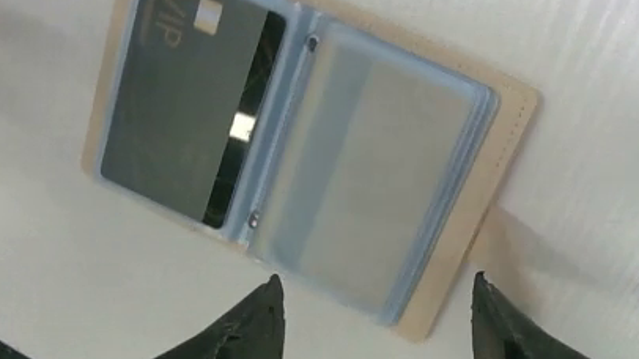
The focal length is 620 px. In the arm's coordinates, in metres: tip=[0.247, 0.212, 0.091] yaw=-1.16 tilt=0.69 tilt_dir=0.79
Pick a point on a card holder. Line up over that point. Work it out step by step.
Card holder: pixel (295, 126)
Where the gripper would land: (447, 221)
Gap right in the picture ≈ -0.055 m
Gap up in the picture ≈ 0.033 m
Picture right, in the arm's axes = (cos(yaw), sin(yaw)) = (cos(-1.16), sin(-1.16)) = (0.399, -0.917)
Picture up, in the arm's axes = (-sin(yaw), cos(yaw)) = (0.917, 0.399)
Move = gap right × picture right + gap up × picture up = -0.055 × (0.399, -0.917) + 0.033 × (0.917, 0.399) = (0.008, 0.064) m
New position = tip + move = (0.247, 0.212) + (0.008, 0.064) = (0.255, 0.276) m
Distance to move = √(0.008² + 0.064²) = 0.064 m
Lined up already (within 0.02 m)? 0.064 ≥ 0.02, so no
